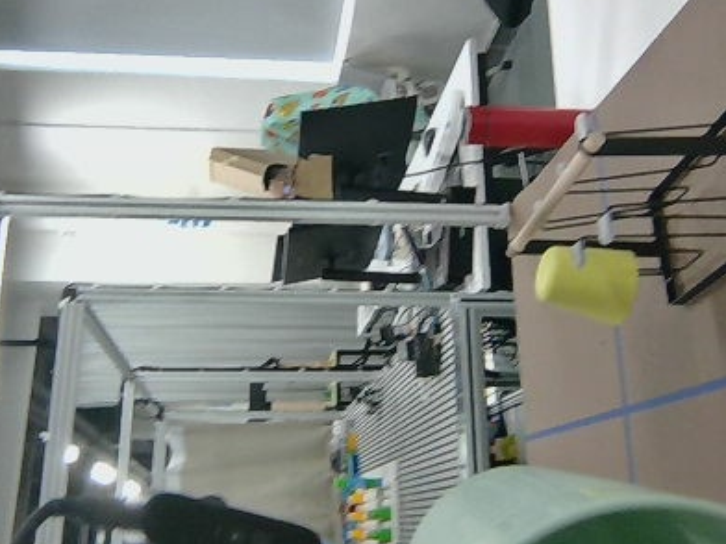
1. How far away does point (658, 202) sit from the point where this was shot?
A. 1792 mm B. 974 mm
B. 974 mm
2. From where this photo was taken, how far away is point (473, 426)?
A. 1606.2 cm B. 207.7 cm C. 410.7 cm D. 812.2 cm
B. 207.7 cm
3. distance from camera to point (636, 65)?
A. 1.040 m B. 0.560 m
A. 1.040 m
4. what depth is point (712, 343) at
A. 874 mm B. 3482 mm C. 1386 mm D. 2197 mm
A. 874 mm
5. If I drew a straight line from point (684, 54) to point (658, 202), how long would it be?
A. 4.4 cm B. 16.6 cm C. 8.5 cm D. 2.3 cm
B. 16.6 cm
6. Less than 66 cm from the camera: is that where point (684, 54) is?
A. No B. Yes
A. No
